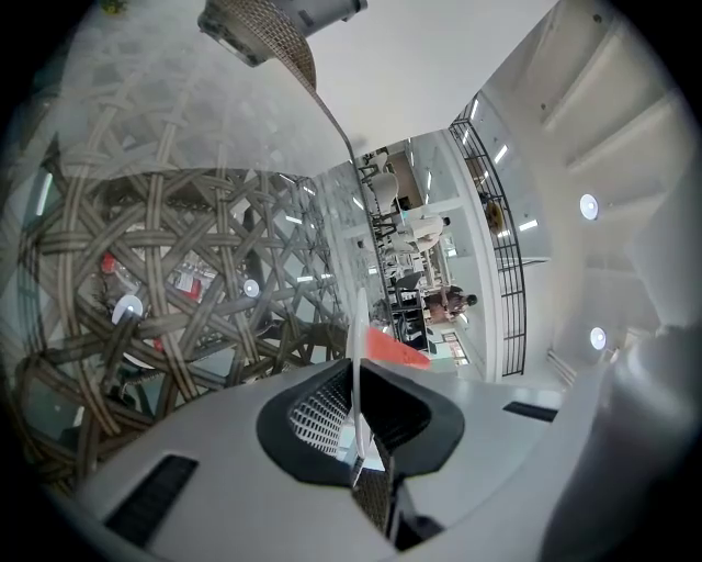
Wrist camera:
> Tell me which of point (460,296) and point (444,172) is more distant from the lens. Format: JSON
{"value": "point (444,172)"}
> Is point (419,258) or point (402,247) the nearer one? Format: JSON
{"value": "point (402,247)"}
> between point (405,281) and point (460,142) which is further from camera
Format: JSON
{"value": "point (460,142)"}
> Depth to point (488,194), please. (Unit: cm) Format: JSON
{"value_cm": 333}
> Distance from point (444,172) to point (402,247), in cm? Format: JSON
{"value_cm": 341}
